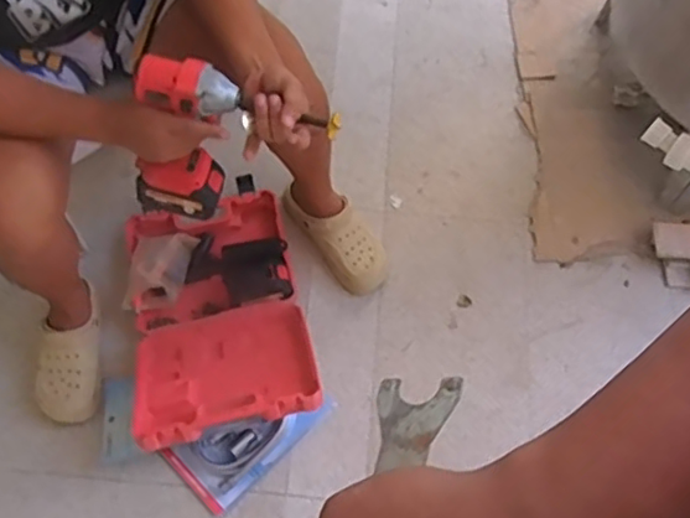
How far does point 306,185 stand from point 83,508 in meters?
0.69

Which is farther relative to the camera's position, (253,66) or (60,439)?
(60,439)

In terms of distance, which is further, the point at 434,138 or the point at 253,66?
the point at 434,138

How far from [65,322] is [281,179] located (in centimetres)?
49.8

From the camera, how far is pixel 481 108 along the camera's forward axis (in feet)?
5.31

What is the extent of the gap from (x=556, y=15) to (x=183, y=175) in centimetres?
116.4

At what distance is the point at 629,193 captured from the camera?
4.890 ft

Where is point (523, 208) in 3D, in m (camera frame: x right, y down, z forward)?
(0.380, -0.107, 1.508)

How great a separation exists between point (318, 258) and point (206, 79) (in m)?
0.62

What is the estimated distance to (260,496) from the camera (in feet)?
4.00

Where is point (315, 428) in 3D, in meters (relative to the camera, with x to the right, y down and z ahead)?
(-0.054, 0.309, 1.293)

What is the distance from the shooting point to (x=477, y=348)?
54.04 inches

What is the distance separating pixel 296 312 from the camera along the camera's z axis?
4.274ft

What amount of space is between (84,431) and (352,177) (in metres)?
0.72

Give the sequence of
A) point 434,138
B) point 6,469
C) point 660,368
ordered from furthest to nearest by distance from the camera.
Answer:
point 434,138
point 6,469
point 660,368

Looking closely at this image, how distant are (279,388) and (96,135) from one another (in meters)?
0.53

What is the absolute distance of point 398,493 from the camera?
28.5 centimetres

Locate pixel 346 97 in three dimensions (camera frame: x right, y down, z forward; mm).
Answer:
(3, -367, 1607)

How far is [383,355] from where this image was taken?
1.37 metres

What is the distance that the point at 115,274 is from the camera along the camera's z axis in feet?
4.80

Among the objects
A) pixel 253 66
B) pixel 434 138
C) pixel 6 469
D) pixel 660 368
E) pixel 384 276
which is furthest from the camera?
pixel 434 138

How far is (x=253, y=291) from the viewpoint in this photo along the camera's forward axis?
1.34 meters

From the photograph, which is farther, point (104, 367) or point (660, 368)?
point (104, 367)
